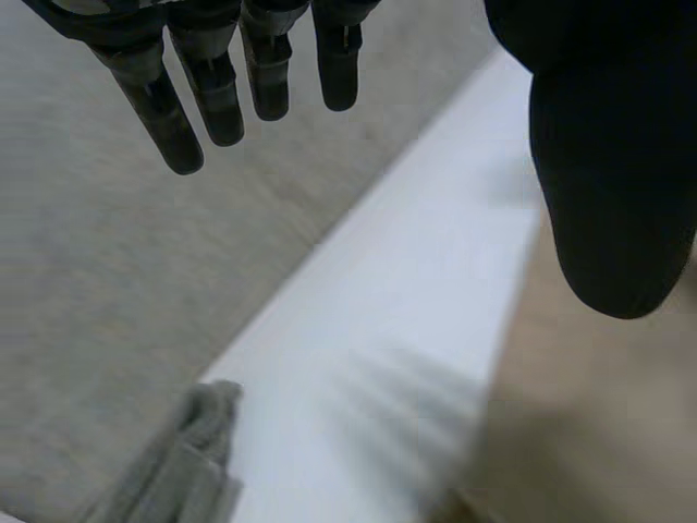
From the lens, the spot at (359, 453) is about 0.329 metres away.
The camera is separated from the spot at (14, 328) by 0.562 metres.
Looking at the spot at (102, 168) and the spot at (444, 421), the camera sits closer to the spot at (444, 421).
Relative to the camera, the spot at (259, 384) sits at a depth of 0.521 metres.
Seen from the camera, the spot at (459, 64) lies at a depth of 0.842 metres.
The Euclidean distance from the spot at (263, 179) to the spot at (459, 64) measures 0.465 metres.
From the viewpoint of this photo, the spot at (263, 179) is 0.692 metres away.
